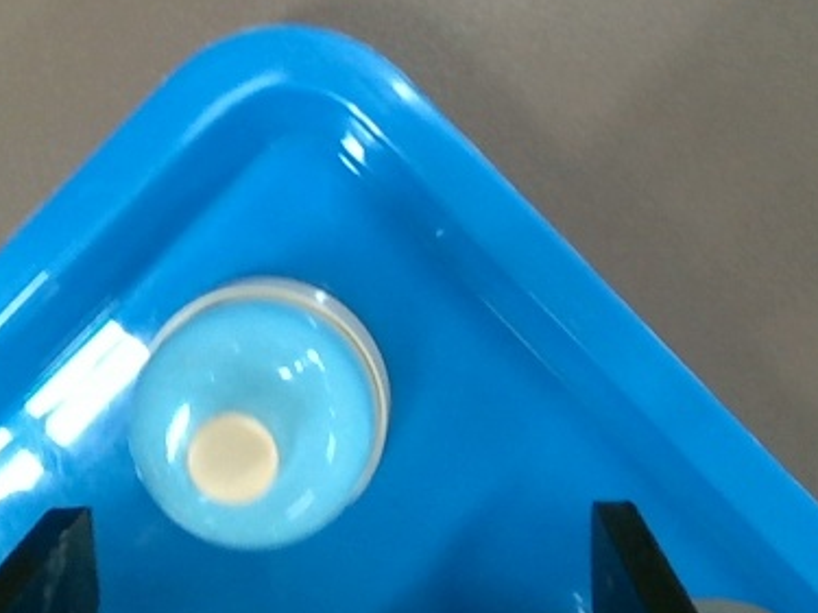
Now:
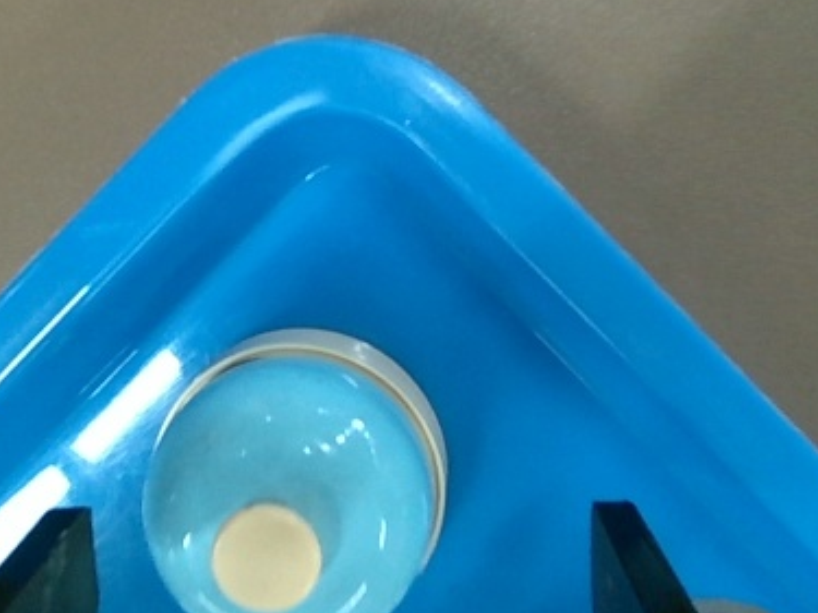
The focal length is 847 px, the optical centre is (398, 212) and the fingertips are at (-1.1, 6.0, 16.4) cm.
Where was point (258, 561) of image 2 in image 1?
[225, 459]
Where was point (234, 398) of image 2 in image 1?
[208, 330]
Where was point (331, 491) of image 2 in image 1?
[289, 408]
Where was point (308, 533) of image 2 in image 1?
[268, 439]
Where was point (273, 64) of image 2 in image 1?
[241, 48]
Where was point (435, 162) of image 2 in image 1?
[379, 136]
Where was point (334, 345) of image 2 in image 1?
[296, 291]
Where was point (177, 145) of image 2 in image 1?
[158, 116]
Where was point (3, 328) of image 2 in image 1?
[4, 274]
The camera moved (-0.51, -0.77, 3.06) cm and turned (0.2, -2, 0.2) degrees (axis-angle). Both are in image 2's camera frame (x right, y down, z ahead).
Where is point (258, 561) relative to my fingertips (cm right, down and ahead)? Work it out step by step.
In image 1: (225, 459)
Lens distortion: small
Without the rotation = (225, 459) rotated by (-0.2, 2, -0.2) degrees = (256, 461)
Shift in y = 461 - 561 = -100 px
Pixels from centre = 461 - 212 = 249 px
Depth = (focal length · move down - pixels from centre · move ahead) / shift = (847 · (-0.77) - 249 · 3.06) / (-100) = (-652.19 - 761.94) / (-100) = -1414.13 / (-100) = 14.1 cm
Right of the camera = (x - centre x) · depth / focal length = (258 - 398) · 14.1 / 847 = -2.3 cm
Down from the camera = (y - centre y) · depth / focal length = (561 - 212) · 14.1 / 847 = 5.8 cm
From the fingertips = (right, down, depth) - fingertips = (-2.3, 5.8, 14.1) - (-1.1, 6.0, 16.4) = (-1.2, -0.2, -2.3) cm
Between the fingers? yes
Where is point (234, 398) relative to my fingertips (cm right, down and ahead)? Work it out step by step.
In image 1: (208, 330)
Lens distortion: small
Without the rotation = (208, 330) rotated by (-0.2, 2, -0.2) degrees = (239, 333)
Shift in y = 333 - 398 = -65 px
Pixels from centre = 333 - 212 = 121 px
Depth = (focal length · move down - pixels from centre · move ahead) / shift = (847 · (-0.77) - 121 · 3.06) / (-65) = (-652.19 - 370.26) / (-65) = -1022.45 / (-65) = 15.7 cm
Right of the camera = (x - centre x) · depth / focal length = (234 - 398) · 15.7 / 847 = -3.0 cm
Down from the camera = (y - centre y) · depth / focal length = (398 - 212) · 15.7 / 847 = 3.4 cm
From the fingertips = (right, down, depth) - fingertips = (-3.0, 3.4, 15.7) - (-1.1, 6.0, 16.4) = (-1.9, -2.6, -0.7) cm
Between the fingers? no
